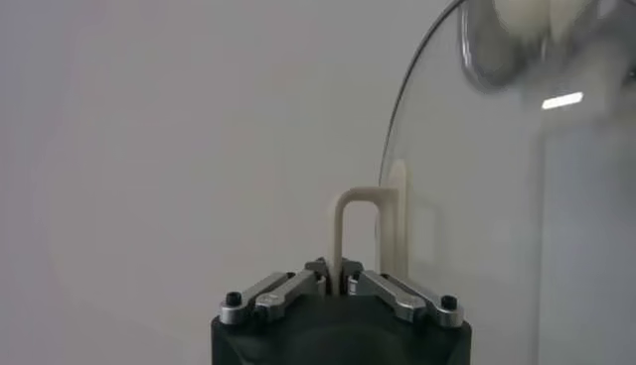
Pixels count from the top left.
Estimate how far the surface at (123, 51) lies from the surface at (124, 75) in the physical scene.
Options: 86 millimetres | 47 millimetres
47 millimetres
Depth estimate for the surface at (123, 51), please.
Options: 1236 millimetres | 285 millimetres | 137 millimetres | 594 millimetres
594 millimetres
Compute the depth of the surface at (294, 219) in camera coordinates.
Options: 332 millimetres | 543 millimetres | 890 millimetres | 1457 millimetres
543 millimetres
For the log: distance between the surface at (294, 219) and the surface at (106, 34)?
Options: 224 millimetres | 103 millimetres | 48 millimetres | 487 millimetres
487 millimetres
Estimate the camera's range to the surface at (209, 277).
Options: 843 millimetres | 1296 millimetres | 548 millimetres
548 millimetres
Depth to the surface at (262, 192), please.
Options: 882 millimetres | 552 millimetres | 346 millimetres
552 millimetres
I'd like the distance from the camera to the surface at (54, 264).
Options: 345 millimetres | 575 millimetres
575 millimetres
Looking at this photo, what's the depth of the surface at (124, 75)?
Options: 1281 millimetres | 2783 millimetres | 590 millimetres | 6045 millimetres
590 millimetres
